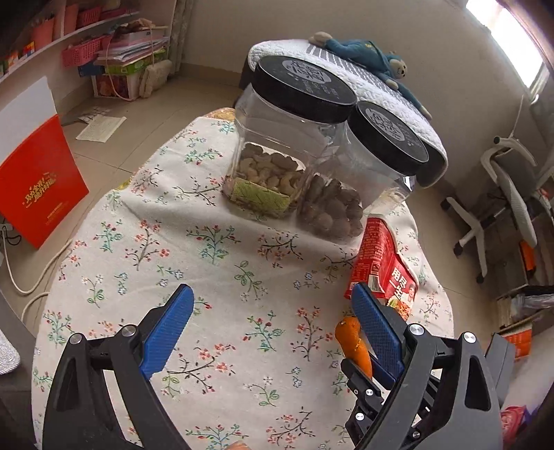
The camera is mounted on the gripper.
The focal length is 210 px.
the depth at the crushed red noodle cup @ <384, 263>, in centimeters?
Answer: 19.3 cm
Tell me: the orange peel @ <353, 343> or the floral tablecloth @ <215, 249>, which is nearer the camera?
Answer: The orange peel
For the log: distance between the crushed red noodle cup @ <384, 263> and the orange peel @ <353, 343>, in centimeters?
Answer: 8.5 cm
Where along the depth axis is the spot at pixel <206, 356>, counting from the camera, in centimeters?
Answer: 16.5 cm
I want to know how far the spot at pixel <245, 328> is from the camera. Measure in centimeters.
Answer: 19.0 cm
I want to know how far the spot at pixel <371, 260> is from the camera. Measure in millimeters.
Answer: 185 mm
